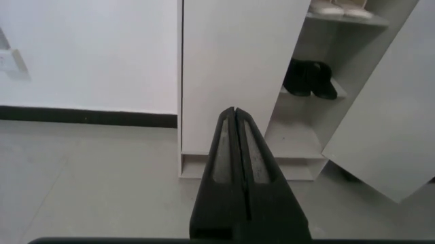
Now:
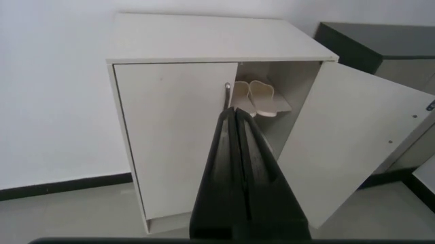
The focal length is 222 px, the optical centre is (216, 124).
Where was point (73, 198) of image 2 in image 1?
[110, 132]
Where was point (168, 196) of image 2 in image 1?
[217, 120]
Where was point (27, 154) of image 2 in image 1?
[73, 68]
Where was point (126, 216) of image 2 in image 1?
[162, 158]
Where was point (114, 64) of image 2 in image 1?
out of view
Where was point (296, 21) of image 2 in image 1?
out of view
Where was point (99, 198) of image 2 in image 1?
[136, 137]
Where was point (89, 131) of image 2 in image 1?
[137, 47]
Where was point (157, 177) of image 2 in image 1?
[210, 82]
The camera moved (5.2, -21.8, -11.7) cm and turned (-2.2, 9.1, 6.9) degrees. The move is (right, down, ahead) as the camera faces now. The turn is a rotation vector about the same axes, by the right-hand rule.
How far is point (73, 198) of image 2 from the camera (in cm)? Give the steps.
Same point in image 1: (110, 132)
Lens distortion: small
With the camera's turn undone = (110, 132) rotated by (2.2, -9.1, -6.9) degrees = (65, 140)
Parallax in y = 140 - 198 = -58 px
Pixels from centre = 140 - 124 = 16 px
Depth = (focal length * move down - pixels from centre * move ahead) / parallax = (222 * (-21.8) - 16 * (-11.7)) / (-58) = (-4839.6 - (-187.2)) / (-58) = -4652.4 / (-58) = 80.2 cm
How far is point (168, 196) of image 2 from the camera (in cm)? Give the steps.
Same point in image 1: (217, 120)
Lens distortion: small
With the camera's turn undone = (217, 120) rotated by (2.2, -9.1, -6.9) degrees = (181, 113)
Parallax in y = 113 - 196 = -83 px
Pixels from centre = 113 - 124 = -11 px
Depth = (focal length * move down - pixels from centre * move ahead) / parallax = (222 * (-21.8) - (-11) * (-11.7)) / (-83) = (-4839.6 - 128.7) / (-83) = -4968.3 / (-83) = 59.9 cm
